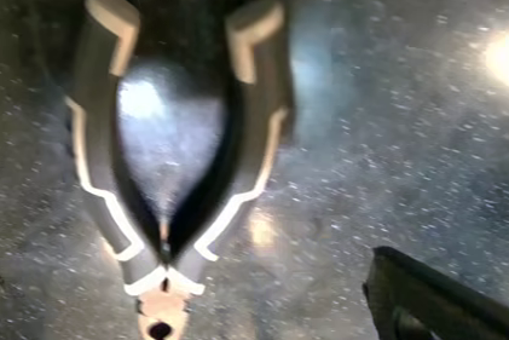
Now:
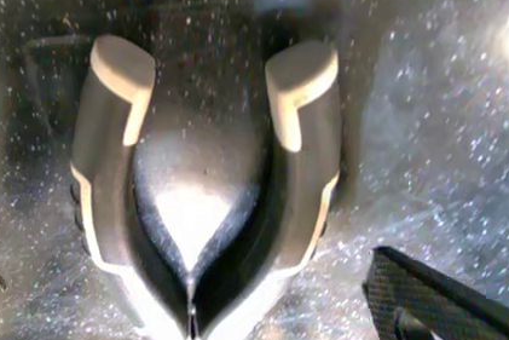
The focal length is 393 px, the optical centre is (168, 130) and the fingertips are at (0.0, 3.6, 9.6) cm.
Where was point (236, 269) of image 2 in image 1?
[203, 201]
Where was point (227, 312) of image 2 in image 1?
[195, 238]
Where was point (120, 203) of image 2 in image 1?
[108, 132]
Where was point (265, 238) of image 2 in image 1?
[227, 169]
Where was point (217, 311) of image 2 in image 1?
[186, 238]
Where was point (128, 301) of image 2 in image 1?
[110, 223]
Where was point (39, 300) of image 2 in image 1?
[28, 239]
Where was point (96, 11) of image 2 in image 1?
out of view
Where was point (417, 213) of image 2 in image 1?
[353, 156]
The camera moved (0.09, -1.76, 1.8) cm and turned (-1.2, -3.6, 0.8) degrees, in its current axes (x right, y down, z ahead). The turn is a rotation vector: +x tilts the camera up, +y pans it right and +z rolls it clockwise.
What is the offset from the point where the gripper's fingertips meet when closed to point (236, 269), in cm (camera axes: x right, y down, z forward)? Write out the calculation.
Same point in image 1: (203, 201)
Lens distortion: small
Corrected for the turn = (203, 201) rotated by (1.2, 3.6, -0.8) degrees = (229, 192)
Disparity in y = 192 - 269 = -77 px
Pixels from centre = 192 - 130 = 62 px
Depth = (focal length · move down - pixels from centre · move ahead) / disparity = (393 · (-1.76) - 62 · 1.8) / (-77) = (-691.68 - 111.6) / (-77) = -803.28 / (-77) = 10.4 cm
Right of the camera = (x - centre x) · depth / focal length = (236 - 168) · 10.4 / 393 = 1.8 cm
Down from the camera = (y - centre y) · depth / focal length = (269 - 130) · 10.4 / 393 = 3.7 cm
Offset = (right, down, depth) - fingertips = (1.8, 3.7, 10.4) - (0.0, 3.6, 9.6) = (1.8, 0.1, 0.8) cm
Between the fingers? maybe
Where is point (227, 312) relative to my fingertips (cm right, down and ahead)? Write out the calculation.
Same point in image 1: (195, 238)
Lens distortion: small
Corrected for the turn = (195, 238) rotated by (1.2, 3.6, -0.8) degrees = (221, 229)
Disparity in y = 229 - 312 = -83 px
Pixels from centre = 229 - 130 = 99 px
Depth = (focal length · move down - pixels from centre · move ahead) / disparity = (393 · (-1.76) - 99 · 1.8) / (-83) = (-691.68 - 178.2) / (-83) = -869.88 / (-83) = 10.5 cm
Right of the camera = (x - centre x) · depth / focal length = (227 - 168) · 10.5 / 393 = 1.6 cm
Down from the camera = (y - centre y) · depth / focal length = (312 - 130) · 10.5 / 393 = 4.9 cm
Offset = (right, down, depth) - fingertips = (1.6, 4.9, 10.5) - (0.0, 3.6, 9.6) = (1.6, 1.3, 0.9) cm
Between the fingers? maybe
